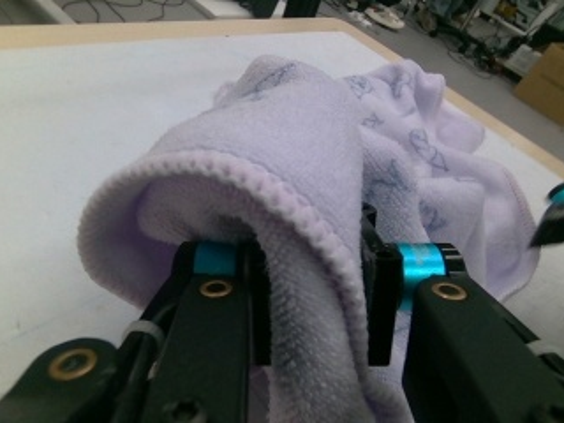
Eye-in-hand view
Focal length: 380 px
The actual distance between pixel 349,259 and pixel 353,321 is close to 0.014 metres.
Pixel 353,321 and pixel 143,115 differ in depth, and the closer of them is pixel 353,321.
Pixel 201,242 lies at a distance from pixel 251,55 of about 0.317 metres.
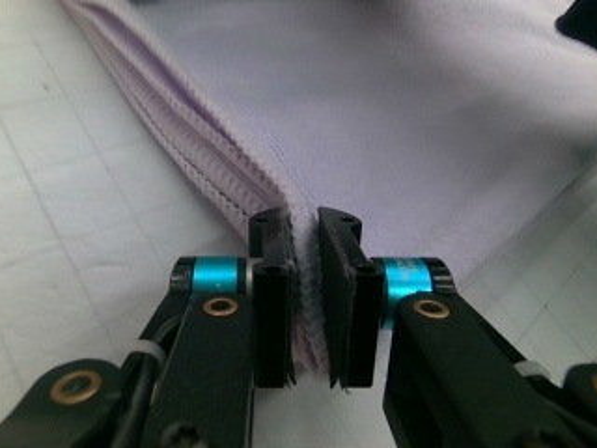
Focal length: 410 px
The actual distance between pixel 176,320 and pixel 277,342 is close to 0.019 metres.
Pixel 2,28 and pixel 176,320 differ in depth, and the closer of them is pixel 176,320.
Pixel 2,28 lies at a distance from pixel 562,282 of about 0.228 metres.
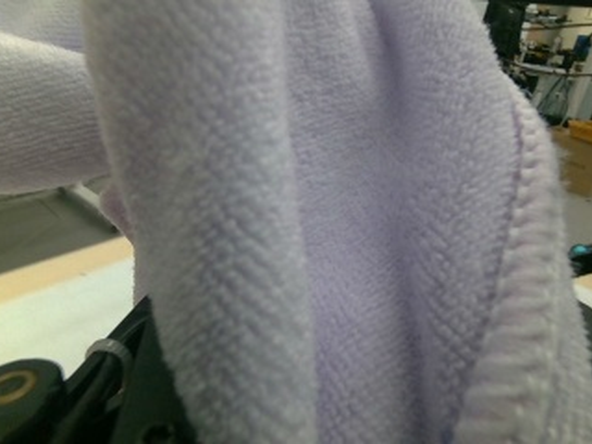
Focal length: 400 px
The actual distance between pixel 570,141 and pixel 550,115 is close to 0.707 metres.
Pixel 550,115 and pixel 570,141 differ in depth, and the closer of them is pixel 570,141.
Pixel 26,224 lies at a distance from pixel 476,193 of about 1.938 metres.
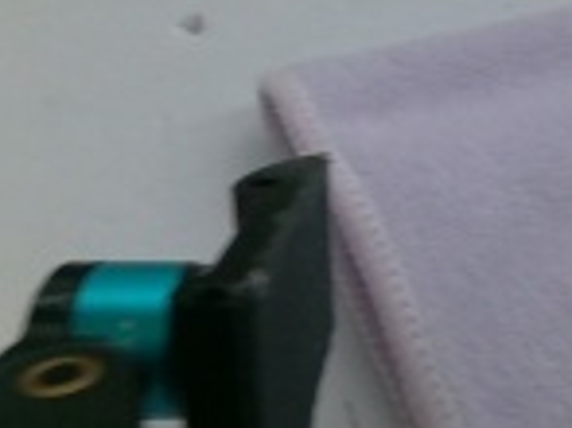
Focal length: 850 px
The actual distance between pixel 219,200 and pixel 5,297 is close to 0.041 metres.
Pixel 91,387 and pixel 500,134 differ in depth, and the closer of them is pixel 91,387.
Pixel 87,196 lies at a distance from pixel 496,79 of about 0.091 metres.
